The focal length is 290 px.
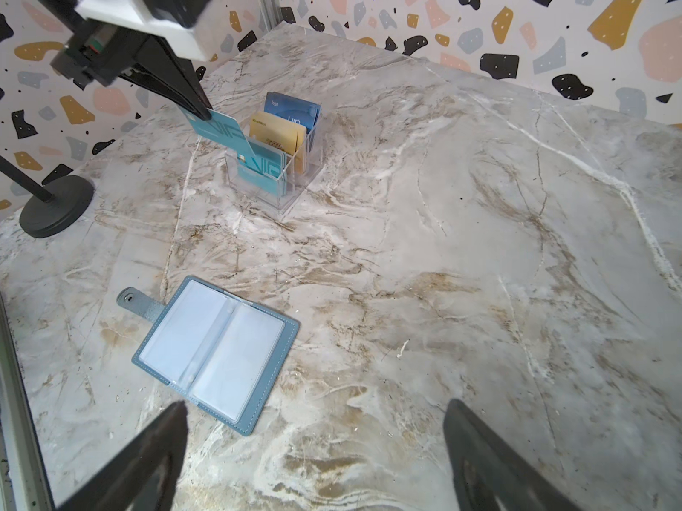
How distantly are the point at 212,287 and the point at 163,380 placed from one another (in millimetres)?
100

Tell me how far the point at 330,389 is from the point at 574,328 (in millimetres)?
217

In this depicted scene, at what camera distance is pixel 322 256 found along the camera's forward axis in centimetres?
33.0

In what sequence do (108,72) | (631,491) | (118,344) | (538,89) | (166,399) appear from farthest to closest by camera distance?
(538,89), (118,344), (166,399), (631,491), (108,72)

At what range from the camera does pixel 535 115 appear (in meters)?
0.398

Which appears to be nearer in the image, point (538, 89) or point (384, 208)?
point (384, 208)

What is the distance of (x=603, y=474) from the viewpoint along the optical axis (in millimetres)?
217

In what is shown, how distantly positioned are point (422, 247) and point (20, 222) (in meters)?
0.602

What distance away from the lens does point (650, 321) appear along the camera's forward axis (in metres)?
0.263

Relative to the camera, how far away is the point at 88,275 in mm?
359

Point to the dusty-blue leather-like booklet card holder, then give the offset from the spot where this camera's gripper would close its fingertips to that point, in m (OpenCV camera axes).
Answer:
(218, 354), offset (-0.115, 0.042, 0.180)

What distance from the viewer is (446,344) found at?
0.269 m

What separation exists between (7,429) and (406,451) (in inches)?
15.82

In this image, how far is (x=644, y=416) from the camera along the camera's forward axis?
0.759ft

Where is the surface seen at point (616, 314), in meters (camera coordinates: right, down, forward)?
(0.235, 0.047, 0.268)

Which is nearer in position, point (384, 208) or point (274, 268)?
point (274, 268)

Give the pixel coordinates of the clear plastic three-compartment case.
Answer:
(290, 194)

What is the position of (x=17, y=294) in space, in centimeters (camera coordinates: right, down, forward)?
(-44.7, 5.1, 35.6)

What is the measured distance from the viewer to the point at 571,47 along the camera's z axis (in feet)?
1.282
